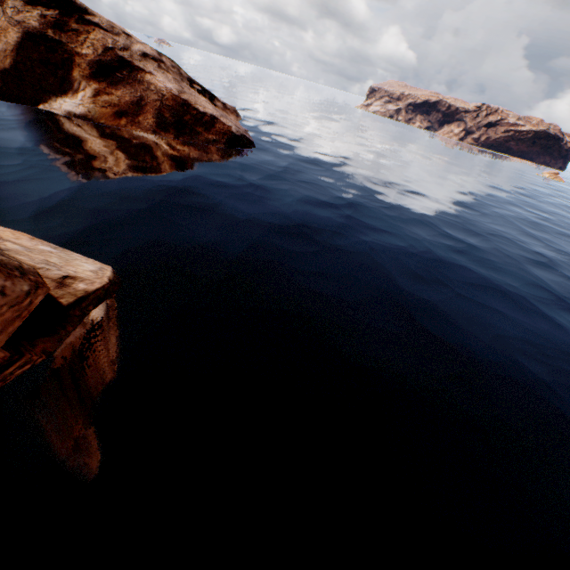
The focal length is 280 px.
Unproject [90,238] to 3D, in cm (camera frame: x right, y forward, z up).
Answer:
(-943, 1381, 227)

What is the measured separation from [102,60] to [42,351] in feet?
109

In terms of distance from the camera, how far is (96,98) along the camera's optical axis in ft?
91.3

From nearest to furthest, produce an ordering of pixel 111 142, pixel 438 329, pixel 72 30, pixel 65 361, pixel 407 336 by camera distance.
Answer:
pixel 65 361
pixel 407 336
pixel 438 329
pixel 111 142
pixel 72 30

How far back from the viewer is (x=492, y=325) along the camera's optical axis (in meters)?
16.0

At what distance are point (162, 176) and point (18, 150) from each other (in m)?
9.18

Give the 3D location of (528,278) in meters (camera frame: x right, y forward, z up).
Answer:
(19.18, 22.44, 0.53)

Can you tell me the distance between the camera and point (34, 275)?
17.9ft

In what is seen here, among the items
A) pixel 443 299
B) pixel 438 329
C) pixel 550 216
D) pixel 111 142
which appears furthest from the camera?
pixel 550 216

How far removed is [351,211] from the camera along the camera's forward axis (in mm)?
25062

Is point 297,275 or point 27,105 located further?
point 27,105

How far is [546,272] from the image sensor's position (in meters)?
24.3

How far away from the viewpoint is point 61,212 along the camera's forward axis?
14.9 meters

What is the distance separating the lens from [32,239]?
1005 cm

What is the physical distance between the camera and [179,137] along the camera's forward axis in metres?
30.1

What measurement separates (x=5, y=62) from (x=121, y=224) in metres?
26.1

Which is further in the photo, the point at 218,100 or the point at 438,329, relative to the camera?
the point at 218,100

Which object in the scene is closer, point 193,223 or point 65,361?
point 65,361

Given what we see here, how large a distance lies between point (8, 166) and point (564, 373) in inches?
1302

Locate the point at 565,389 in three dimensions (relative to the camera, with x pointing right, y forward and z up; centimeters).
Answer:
(1291, 1313, -482)

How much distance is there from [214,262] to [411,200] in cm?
2662

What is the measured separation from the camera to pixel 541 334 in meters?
16.4

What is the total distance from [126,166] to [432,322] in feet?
77.2
